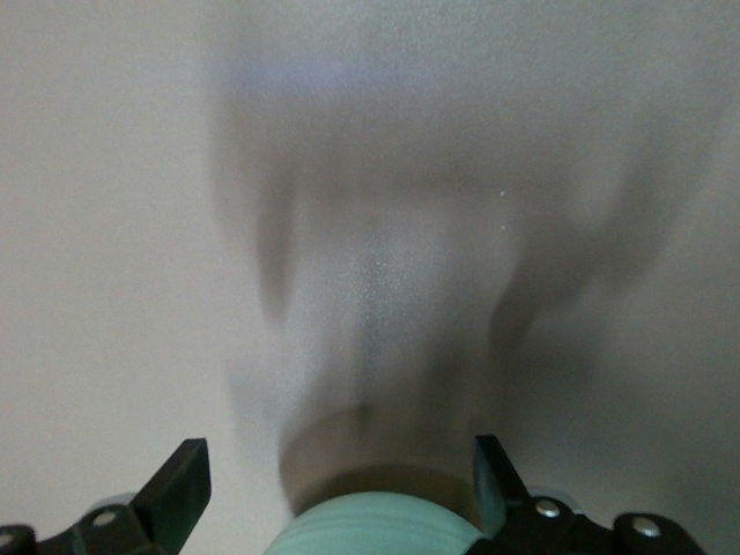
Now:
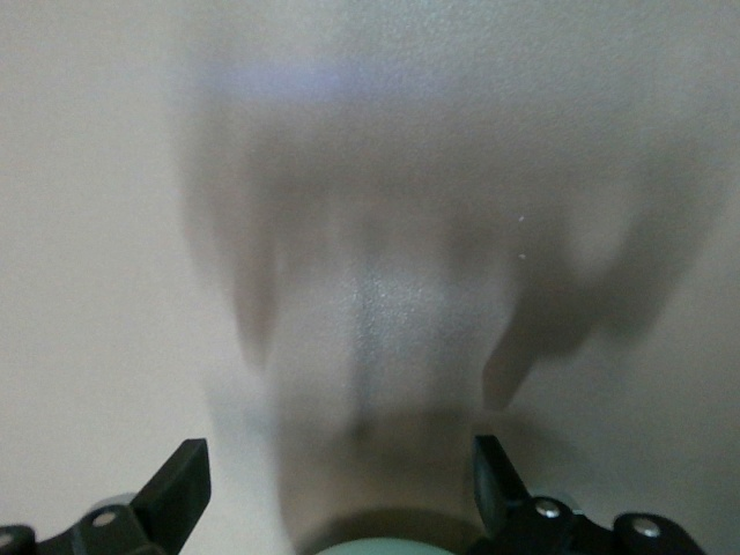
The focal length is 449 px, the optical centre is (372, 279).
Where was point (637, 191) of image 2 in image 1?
[603, 168]
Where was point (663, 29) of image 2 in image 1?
[622, 27]
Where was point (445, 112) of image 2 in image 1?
[436, 97]
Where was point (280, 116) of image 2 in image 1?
[289, 99]
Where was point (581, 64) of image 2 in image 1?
[553, 55]
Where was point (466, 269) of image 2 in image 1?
[453, 239]
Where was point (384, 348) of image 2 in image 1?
[379, 312]
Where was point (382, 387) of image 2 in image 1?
[377, 350]
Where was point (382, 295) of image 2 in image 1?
[378, 263]
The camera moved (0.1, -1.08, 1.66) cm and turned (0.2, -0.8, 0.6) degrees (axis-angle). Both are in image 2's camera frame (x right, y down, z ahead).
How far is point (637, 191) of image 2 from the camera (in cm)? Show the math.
Match in image 1: (603, 168)
Lens distortion: small
With the camera's turn undone = (603, 168) rotated by (-0.2, 0.8, -0.6) degrees = (610, 166)
Shift in x = 610 - 637 = -27 px
Pixels from centre = 610 - 372 = 238 px
Depth = (focal length × move right - pixels from centre × move ahead) / shift = (449 × 0.1 - 238 × 1.66) / (-27) = (44.9 - 395.08) / (-27) = -350.18 / (-27) = 13.0 cm
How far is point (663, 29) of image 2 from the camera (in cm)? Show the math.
Match in image 1: (622, 27)
Lens distortion: small
With the camera's turn undone = (622, 27) rotated by (-0.2, 0.8, -0.6) degrees = (627, 24)
Shift in x = 627 - 663 = -36 px
Pixels from centre = 627 - 372 = 255 px
Depth = (focal length × move right - pixels from centre × move ahead) / shift = (449 × 0.1 - 255 × 1.66) / (-36) = (44.9 - 423.3) / (-36) = -378.4 / (-36) = 10.5 cm
